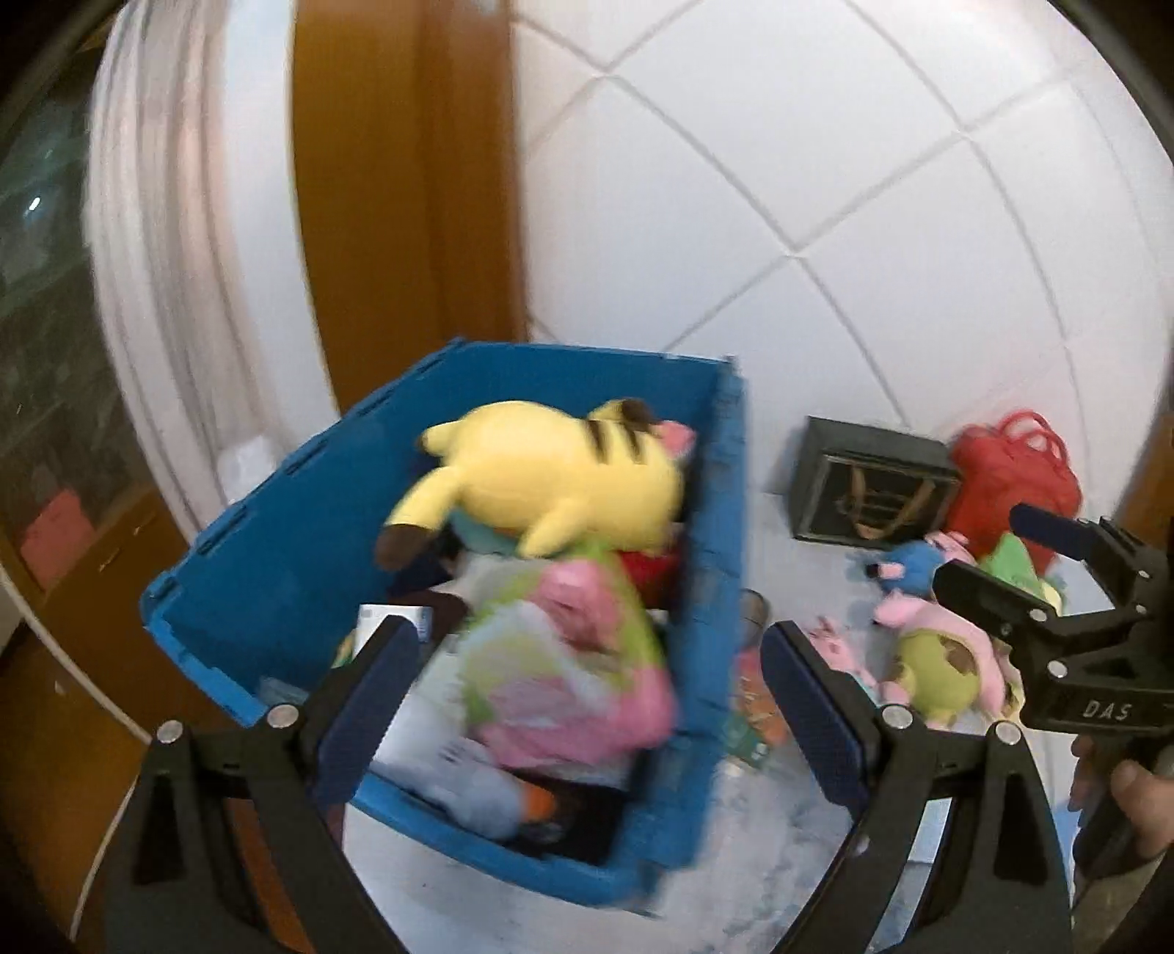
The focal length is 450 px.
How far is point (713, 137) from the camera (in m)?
0.50
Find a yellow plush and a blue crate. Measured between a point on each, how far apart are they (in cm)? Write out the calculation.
Yellow plush: at (544, 475), depth ≈ 37.5 cm
Blue crate: at (275, 581), depth ≈ 35.3 cm
Offset across the image ≈ 28.0 cm
Depth offset = 37.5 − 35.3 = 2.2 cm
Distance = √(offset across the image² + depth offset²) = √(28.0² + 2.2²) = 28.1 cm
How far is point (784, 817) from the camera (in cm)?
35.9
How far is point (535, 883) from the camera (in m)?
0.13
